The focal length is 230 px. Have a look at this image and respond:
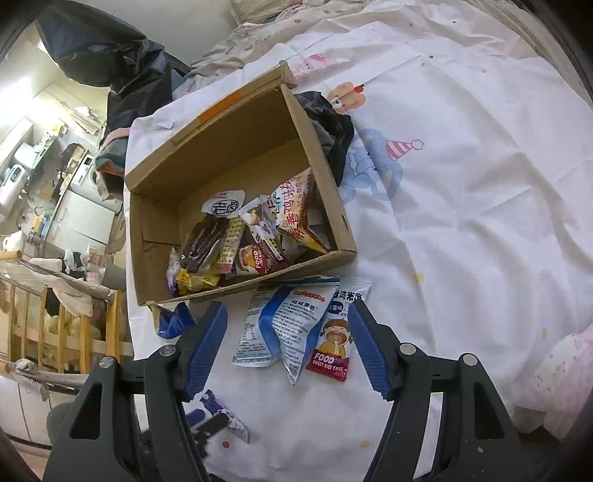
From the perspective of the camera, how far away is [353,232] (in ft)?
0.80

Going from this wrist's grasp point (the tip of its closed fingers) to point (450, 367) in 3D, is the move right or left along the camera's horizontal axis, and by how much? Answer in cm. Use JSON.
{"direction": "right", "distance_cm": 6.2}

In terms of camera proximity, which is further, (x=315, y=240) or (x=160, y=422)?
(x=315, y=240)

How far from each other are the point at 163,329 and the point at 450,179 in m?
0.41

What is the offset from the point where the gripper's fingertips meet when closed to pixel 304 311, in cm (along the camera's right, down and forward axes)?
(1.4, 2.1, 6.8)

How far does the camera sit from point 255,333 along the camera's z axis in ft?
0.67

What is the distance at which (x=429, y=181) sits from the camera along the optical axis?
20.9 centimetres

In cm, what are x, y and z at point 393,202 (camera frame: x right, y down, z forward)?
(11.7, -4.9, 23.0)

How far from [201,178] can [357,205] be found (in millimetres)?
233

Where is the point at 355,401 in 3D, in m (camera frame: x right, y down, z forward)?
(0.065, 0.147, 0.174)

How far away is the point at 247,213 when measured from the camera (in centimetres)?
24.7

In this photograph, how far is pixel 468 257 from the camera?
166mm

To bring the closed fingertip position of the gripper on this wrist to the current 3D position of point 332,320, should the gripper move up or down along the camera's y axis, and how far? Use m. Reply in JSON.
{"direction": "down", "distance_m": 0.036}

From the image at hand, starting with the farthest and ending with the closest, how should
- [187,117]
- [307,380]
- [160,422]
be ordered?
1. [187,117]
2. [307,380]
3. [160,422]

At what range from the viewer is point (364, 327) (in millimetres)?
88

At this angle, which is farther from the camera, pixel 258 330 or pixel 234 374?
pixel 234 374

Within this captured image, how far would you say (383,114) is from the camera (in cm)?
26.8

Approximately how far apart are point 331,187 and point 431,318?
15.2 centimetres

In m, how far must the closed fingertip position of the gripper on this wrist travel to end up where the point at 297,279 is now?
0.10

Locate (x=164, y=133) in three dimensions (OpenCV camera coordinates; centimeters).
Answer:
(-36.8, -33.9, 54.9)

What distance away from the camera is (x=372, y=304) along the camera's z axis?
0.20 metres

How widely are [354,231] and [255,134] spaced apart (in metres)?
0.17

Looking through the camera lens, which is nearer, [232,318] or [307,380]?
[307,380]

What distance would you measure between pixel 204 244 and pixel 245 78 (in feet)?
1.97

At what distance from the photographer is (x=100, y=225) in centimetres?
197.8

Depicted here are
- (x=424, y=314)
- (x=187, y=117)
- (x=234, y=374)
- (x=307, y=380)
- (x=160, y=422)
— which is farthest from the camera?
(x=187, y=117)

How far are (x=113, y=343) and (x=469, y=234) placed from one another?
1730mm
